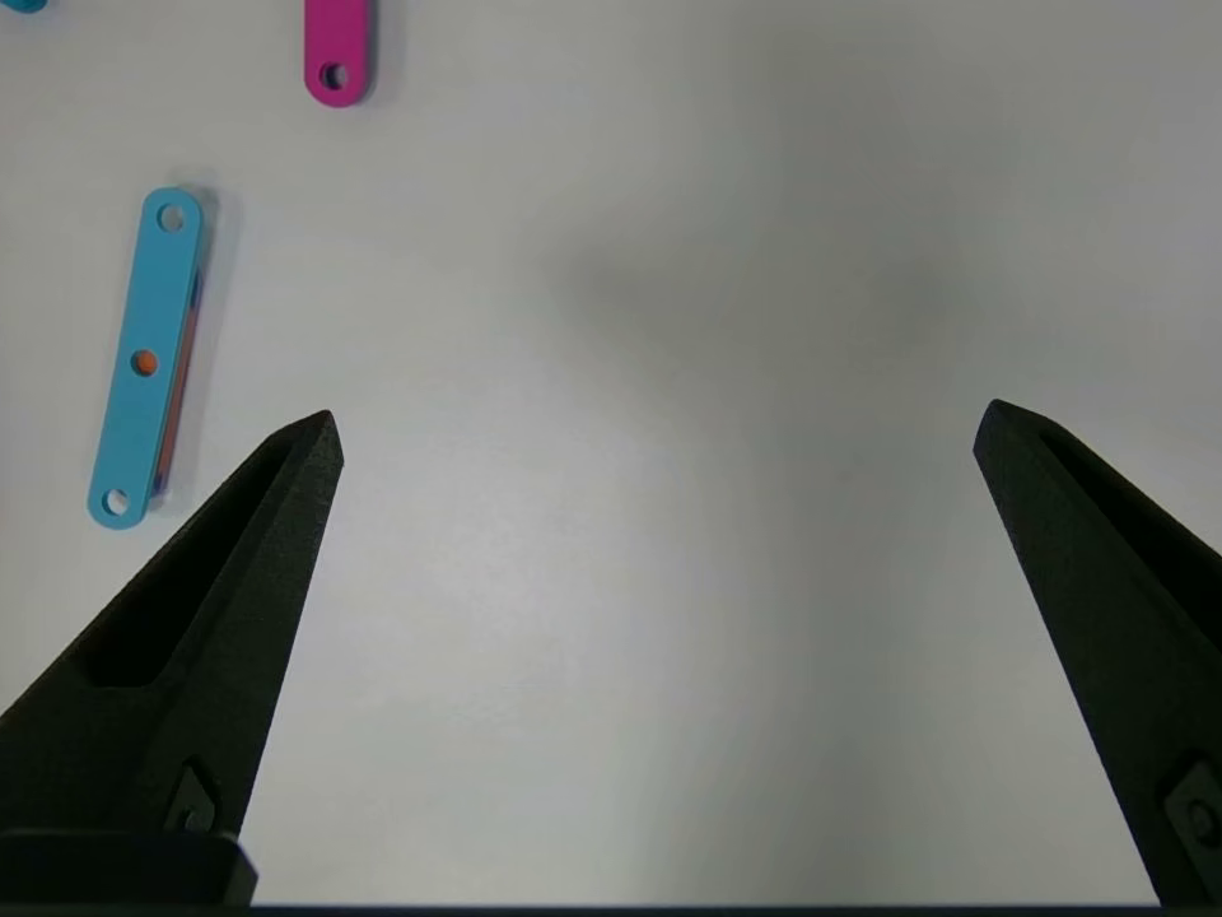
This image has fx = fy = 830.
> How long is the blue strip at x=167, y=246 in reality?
11.9 cm
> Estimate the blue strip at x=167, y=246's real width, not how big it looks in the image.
2.2 cm
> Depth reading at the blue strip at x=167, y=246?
27.9 cm
